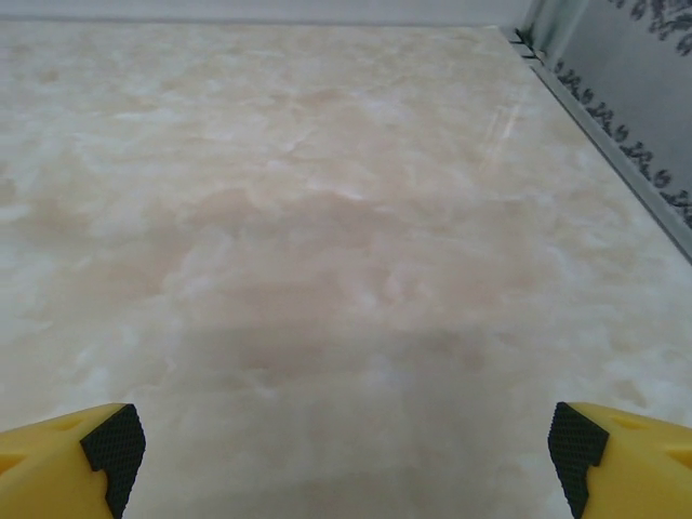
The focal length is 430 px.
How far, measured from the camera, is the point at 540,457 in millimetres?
165

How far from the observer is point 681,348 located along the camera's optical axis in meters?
0.20

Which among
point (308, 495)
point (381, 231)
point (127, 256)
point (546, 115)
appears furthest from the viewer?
point (546, 115)

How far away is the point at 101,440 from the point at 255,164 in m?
0.20

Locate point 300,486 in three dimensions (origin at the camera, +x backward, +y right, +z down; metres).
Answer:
(-0.151, -0.017, 0.079)

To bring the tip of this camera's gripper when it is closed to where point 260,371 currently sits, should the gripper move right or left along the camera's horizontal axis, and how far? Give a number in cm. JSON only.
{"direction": "left", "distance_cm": 3.6}

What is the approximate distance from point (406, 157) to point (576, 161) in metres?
0.12

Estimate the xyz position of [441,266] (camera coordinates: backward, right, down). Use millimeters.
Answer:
(-220, 49, 1)

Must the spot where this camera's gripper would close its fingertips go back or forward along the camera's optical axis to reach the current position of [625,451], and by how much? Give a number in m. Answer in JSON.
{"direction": "back", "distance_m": 0.023}

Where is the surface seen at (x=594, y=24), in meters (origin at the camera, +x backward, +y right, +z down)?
(-0.392, 0.231, -0.224)

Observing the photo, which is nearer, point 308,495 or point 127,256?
point 308,495

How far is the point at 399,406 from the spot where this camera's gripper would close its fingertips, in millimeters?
85

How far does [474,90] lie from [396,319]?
226 millimetres

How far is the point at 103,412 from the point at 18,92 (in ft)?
0.95

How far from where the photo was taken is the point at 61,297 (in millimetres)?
188

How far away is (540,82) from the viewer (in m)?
0.35

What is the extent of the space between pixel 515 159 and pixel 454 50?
0.492 feet

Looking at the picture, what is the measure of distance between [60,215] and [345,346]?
0.16 meters

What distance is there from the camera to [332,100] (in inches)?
12.00

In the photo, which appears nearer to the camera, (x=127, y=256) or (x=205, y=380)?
(x=205, y=380)

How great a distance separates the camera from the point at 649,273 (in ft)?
0.76

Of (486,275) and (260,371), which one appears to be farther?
(486,275)

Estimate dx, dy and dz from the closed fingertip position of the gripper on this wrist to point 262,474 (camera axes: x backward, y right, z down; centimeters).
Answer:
(-5.9, -3.1, 4.0)

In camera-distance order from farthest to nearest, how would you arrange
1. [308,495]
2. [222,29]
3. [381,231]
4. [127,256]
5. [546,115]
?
[222,29] > [546,115] > [381,231] > [127,256] > [308,495]

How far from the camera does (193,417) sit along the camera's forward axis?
0.532 feet

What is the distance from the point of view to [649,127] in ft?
1.11

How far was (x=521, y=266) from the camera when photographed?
22.5 centimetres
